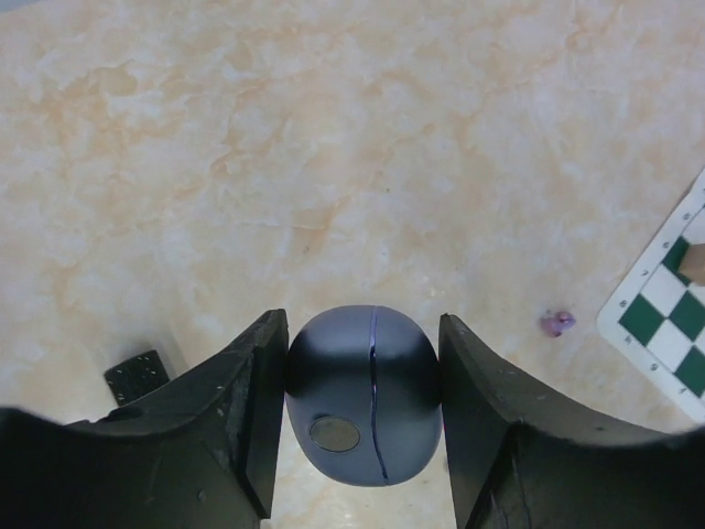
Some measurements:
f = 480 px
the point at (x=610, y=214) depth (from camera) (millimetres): 440
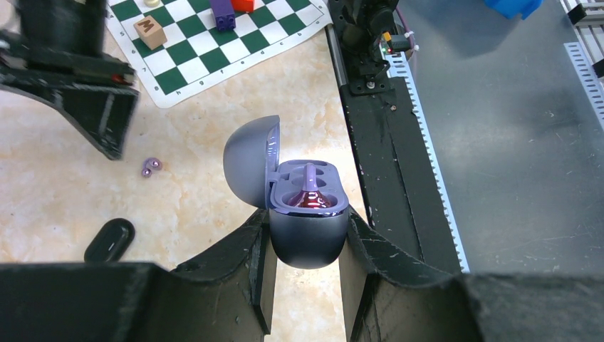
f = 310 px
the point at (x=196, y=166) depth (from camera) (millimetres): 435
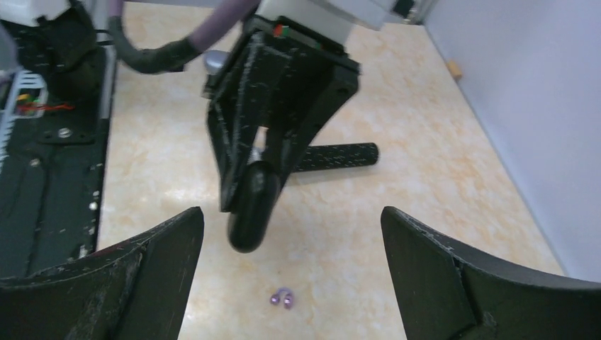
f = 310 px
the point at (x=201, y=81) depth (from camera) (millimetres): 546
